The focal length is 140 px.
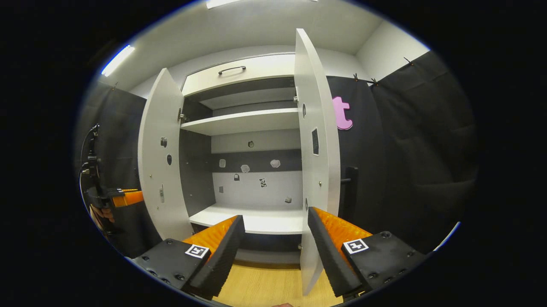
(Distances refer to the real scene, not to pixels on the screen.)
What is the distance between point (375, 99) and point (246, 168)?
45.87 inches

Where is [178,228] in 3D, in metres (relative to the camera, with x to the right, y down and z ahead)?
(-0.378, 0.322, 0.364)

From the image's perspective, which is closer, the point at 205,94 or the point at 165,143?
the point at 165,143

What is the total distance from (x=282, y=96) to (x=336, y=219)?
635 millimetres

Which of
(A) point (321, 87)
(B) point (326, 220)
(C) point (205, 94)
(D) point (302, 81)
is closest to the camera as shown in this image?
(B) point (326, 220)

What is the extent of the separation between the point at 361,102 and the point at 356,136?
331mm

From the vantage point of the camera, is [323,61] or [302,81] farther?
[323,61]

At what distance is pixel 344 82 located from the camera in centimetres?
86.0

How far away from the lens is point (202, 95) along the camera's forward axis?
0.505 meters

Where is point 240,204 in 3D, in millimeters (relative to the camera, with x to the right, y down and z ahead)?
(-187, 304, 703)

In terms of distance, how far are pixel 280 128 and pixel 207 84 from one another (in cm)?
41.1

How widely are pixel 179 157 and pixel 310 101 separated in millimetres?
536

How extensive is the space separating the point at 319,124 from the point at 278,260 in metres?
0.750

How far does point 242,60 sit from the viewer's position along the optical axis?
452mm

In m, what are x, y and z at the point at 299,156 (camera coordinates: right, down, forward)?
(0.125, -0.001, 0.666)

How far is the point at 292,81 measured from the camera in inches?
17.89

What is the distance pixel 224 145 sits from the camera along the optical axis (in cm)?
72.8

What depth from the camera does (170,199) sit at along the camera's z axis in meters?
0.375

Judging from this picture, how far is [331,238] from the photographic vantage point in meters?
0.077

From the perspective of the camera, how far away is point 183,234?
1.241ft

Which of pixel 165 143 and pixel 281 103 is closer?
pixel 165 143

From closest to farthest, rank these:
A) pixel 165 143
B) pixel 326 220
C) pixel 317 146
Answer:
pixel 326 220
pixel 317 146
pixel 165 143

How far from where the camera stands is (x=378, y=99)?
2.604 feet
